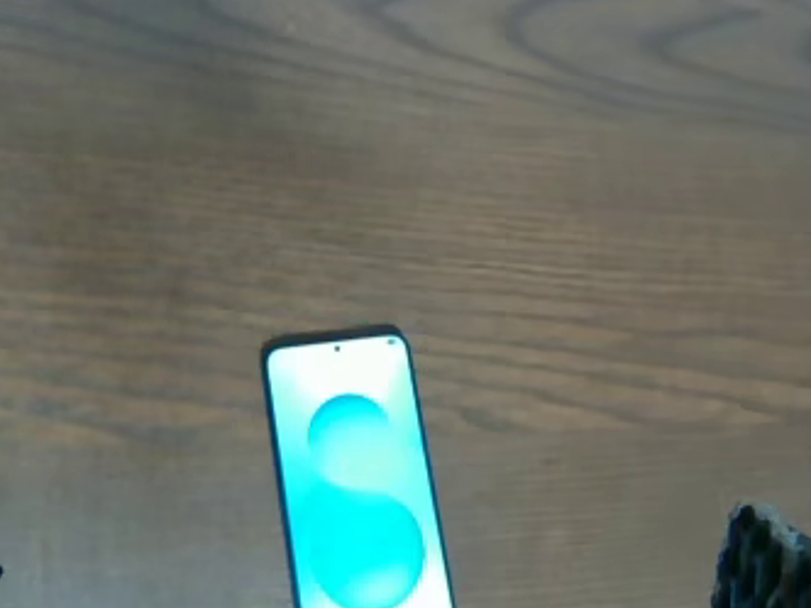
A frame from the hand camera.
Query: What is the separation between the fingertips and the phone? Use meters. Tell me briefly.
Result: The phone is located 0.289 metres from the end effector's fingertips.
